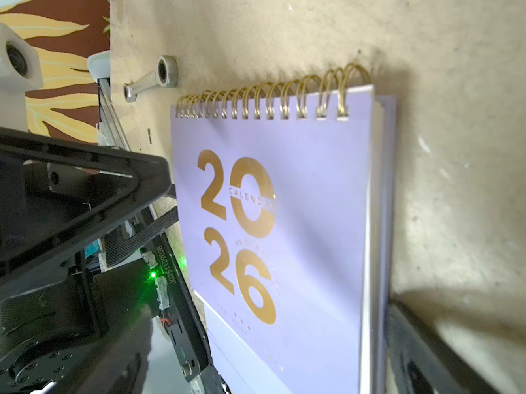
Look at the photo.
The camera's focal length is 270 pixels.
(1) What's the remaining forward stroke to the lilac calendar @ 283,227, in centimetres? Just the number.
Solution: 2.8
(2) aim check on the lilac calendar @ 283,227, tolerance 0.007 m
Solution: No
